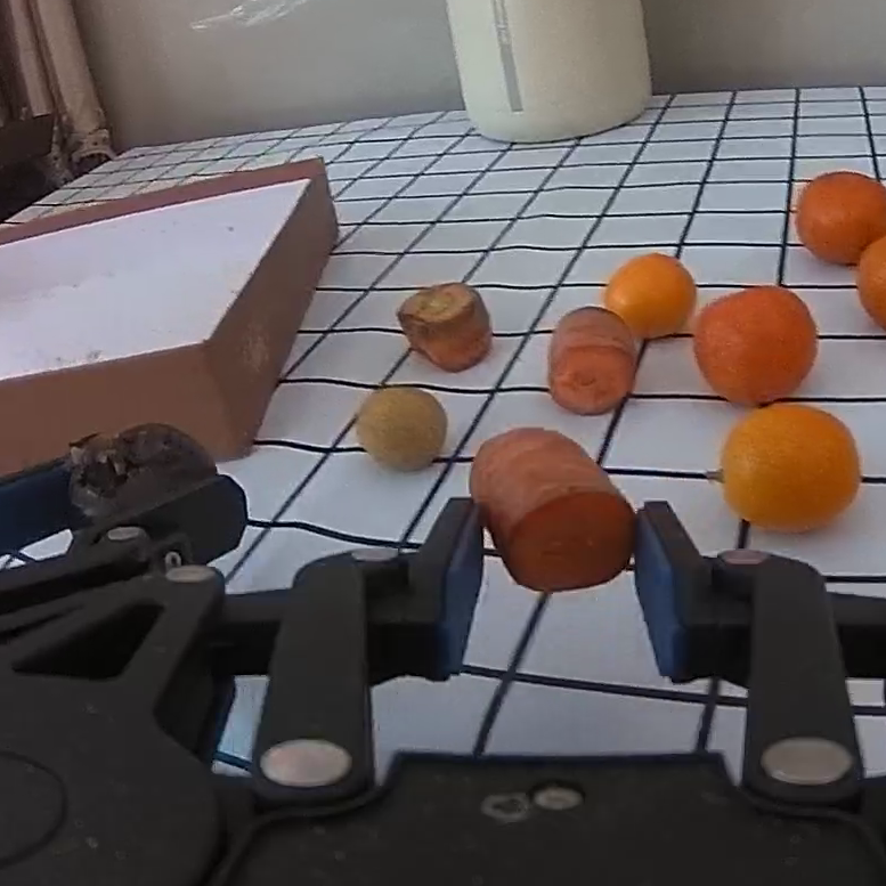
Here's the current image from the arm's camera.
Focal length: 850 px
[request] Compared to the small tan fruit near (399, 428), does the brown box near (7, 344) lie to the left or the right in this wrist-camera image?
a) right b) left
[reply] b
[request] Seen from the camera, does the brown box near (7, 344) appear closer or farther than the small tan fruit near (399, 428)?
a) farther b) closer
[reply] a
[request] Is the 0.04 m finger gap too small to fit the small tan fruit near (399, 428)?
a) No b) Yes
[reply] a
